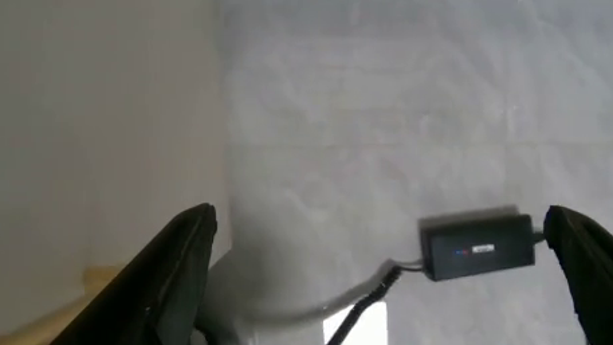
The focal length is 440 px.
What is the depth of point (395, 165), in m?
0.834
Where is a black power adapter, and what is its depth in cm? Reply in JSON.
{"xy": [482, 246], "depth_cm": 81.4}
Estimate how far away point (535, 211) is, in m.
0.893
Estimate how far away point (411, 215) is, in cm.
84.6
